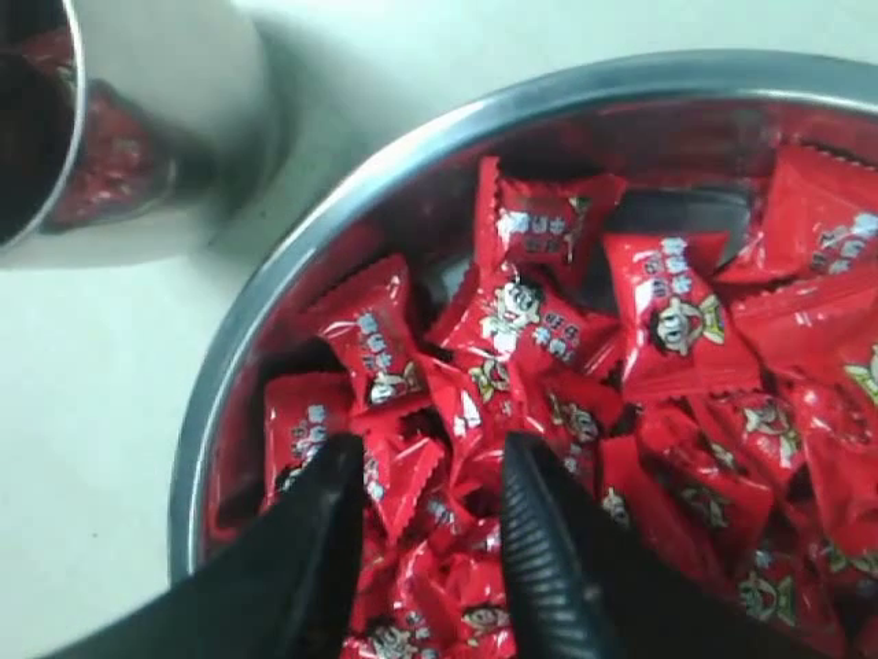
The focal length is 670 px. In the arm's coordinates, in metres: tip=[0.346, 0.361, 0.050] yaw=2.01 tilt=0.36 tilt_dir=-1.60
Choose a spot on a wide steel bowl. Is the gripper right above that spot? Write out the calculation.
Wide steel bowl: pixel (715, 110)
Going straight down, the gripper lands at: (487, 405)
Gap right in the picture ≈ 0.042 m
Gap up in the picture ≈ 0.065 m
Picture right, in the arm's axes = (cos(yaw), sin(yaw)) = (cos(2.01), sin(2.01)) = (-0.425, 0.905)
Picture up, in the arm's axes = (-sin(yaw), cos(yaw)) = (-0.905, -0.425)
Move = gap right × picture right + gap up × picture up = 0.042 × (-0.425, 0.905) + 0.065 × (-0.905, -0.425) = (-0.077, 0.010) m
Goal = tip + move = (0.346, 0.361) + (-0.077, 0.010) = (0.269, 0.371) m
Distance to move = √((-0.077)² + 0.010²) = 0.078 m
Lined up (within 0.02 m)? 0.078 ≥ 0.02, so no
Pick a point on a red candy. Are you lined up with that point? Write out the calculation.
Red candy: pixel (528, 220)
Going straight down, the gripper lands at: (487, 405)
Gap right in the picture ≈ 0.007 m
Gap up in the picture ≈ 0.044 m
Picture right, in the arm's axes = (cos(yaw), sin(yaw)) = (cos(2.01), sin(2.01)) = (-0.425, 0.905)
Picture up, in the arm's axes = (-sin(yaw), cos(yaw)) = (-0.905, -0.425)
Move = gap right × picture right + gap up × picture up = 0.007 × (-0.425, 0.905) + 0.044 × (-0.905, -0.425) = (-0.043, -0.012) m
Goal = tip + move = (0.346, 0.361) + (-0.043, -0.012) = (0.303, 0.349) m
Distance to move = √((-0.043)² + (-0.012)²) = 0.045 m
Lined up (within 0.02 m)? 0.045 ≥ 0.02, so no
